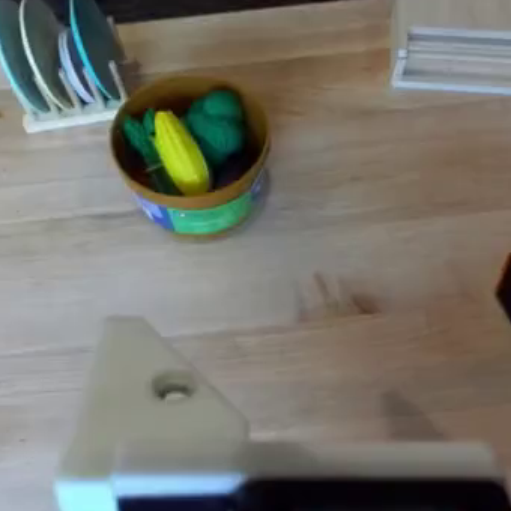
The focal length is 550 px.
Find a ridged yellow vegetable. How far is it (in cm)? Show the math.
Position in the image: (182, 158)
Endpoints: (158, 111), (199, 193)
Apparent size = √((199 - 158)² + (193 - 111)²) = 92 px
Real size ≈ 7.9 cm
Depth = focal length · real size / apparent size = 550 · 7.9 / 92 = 47.2 cm
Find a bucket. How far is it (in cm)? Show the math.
Position in the image: (202, 215)
Endpoints: (190, 77), (190, 235)
Apparent size = 235 - 77 = 158 px
Real size ≈ 14.7 cm
Depth = focal length · real size / apparent size = 550 · 14.7 / 158 = 51.2 cm
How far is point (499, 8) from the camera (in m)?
0.586
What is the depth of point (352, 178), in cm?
56.1
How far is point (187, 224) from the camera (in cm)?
49.3
